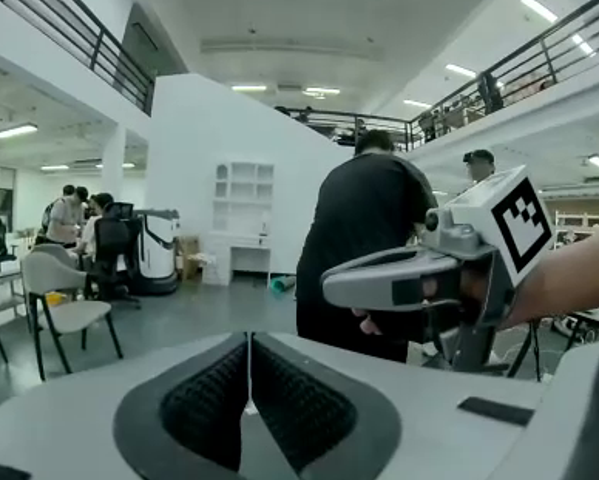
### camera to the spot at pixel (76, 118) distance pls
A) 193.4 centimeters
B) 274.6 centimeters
B

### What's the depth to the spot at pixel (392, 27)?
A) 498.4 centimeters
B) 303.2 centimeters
A

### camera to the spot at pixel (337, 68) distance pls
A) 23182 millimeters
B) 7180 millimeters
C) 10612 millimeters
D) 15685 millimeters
B

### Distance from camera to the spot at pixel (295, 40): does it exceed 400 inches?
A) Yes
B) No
B

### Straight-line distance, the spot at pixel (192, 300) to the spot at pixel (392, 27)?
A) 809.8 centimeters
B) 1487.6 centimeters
A

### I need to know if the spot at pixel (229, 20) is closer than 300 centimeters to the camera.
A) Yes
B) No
B

